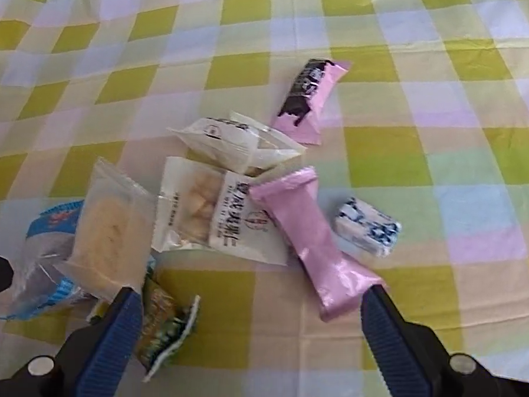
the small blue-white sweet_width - 24 millimeters
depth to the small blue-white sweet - 193 millimeters
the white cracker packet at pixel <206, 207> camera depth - 208 millimeters
